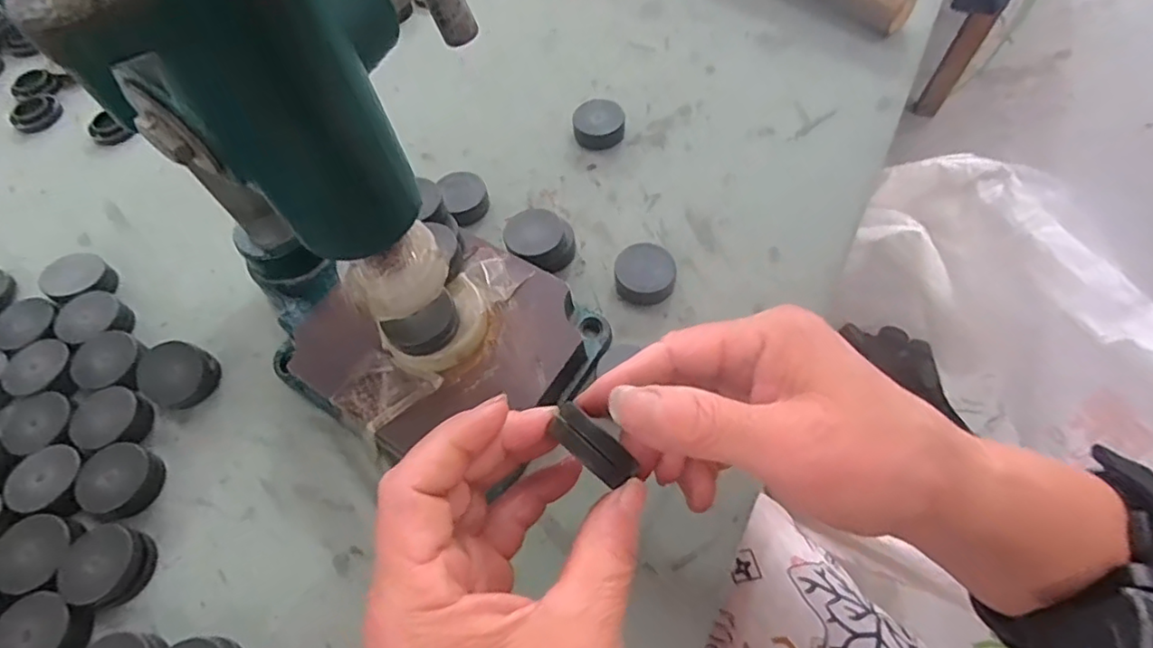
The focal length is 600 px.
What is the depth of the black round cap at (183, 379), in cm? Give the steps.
Edges: (135, 375), (221, 375)
Real size ≈ 4.5 cm
Apparent size = 221 − 135 = 86 px
Depth = focal length × real size / apparent size = 600 × 4.5 / 86 = 31.4 cm
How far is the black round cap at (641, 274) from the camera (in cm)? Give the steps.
Edges: (645, 242), (645, 306)
Real size ≈ 3.5 cm
Apparent size = 306 − 242 = 64 px
Depth = focal length × real size / apparent size = 600 × 3.5 / 64 = 32.8 cm
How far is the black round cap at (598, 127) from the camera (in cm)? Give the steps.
Edges: (571, 123), (625, 123)
Real size ≈ 3.4 cm
Apparent size = 625 − 571 = 54 px
Depth = focal length × real size / apparent size = 600 × 3.4 / 54 = 37.8 cm
